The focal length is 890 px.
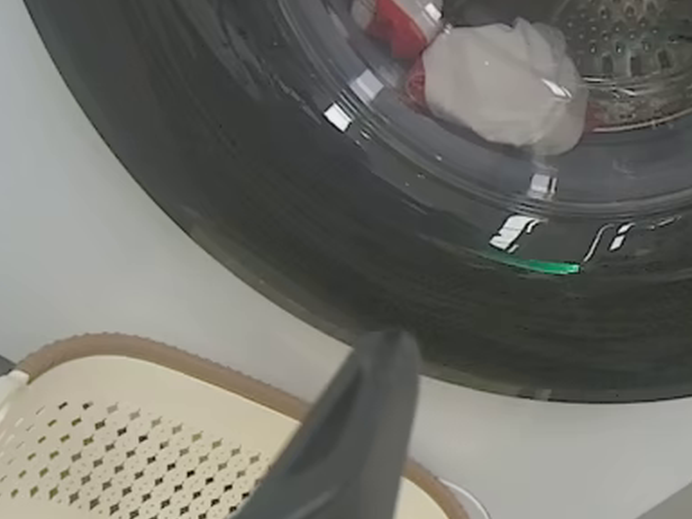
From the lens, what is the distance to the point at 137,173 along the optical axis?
450 millimetres

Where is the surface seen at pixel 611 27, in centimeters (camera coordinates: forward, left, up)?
(45.3, -14.2, 12.6)

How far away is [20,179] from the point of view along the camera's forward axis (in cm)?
51.6

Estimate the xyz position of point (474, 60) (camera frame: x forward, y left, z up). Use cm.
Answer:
(48.1, -7.1, 11.0)

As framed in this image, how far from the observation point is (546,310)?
0.432m

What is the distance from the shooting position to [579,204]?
1.454 ft

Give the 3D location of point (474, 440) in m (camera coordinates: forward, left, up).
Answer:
(0.549, -0.080, -0.113)

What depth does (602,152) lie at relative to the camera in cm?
45.4

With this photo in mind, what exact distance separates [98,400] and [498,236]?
238mm

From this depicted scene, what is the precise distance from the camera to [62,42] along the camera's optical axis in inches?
16.57

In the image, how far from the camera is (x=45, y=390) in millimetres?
494

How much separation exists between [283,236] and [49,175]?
5.60 inches

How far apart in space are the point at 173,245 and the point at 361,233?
0.405 ft

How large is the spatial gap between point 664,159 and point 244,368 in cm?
27.9

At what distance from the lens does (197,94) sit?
0.424 metres

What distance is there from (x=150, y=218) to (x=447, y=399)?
0.194 m

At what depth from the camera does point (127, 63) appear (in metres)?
0.419

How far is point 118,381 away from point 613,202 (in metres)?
0.282
